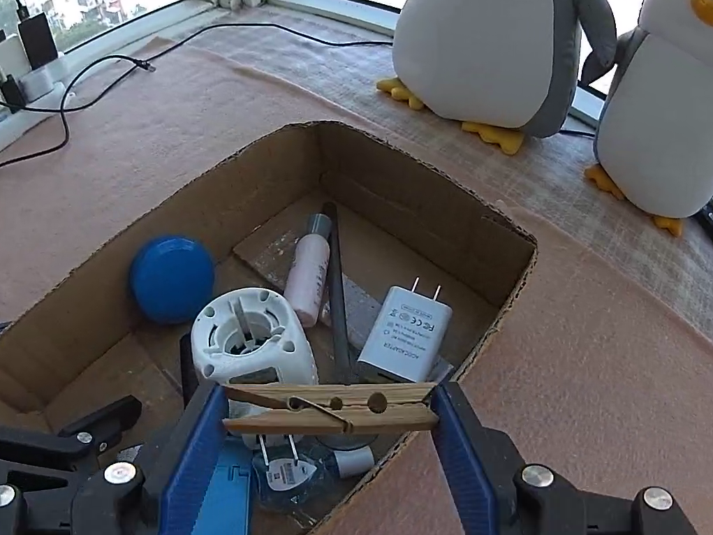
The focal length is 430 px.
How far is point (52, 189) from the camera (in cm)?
33.8
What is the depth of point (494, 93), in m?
0.32
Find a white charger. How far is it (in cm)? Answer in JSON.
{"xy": [404, 340], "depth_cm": 20.7}
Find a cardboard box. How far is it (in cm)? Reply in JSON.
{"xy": [82, 349], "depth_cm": 22.2}
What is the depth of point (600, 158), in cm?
31.0
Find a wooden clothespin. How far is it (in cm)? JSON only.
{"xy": [358, 409], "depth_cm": 11.1}
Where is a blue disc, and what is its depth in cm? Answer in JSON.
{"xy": [172, 270], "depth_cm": 22.8}
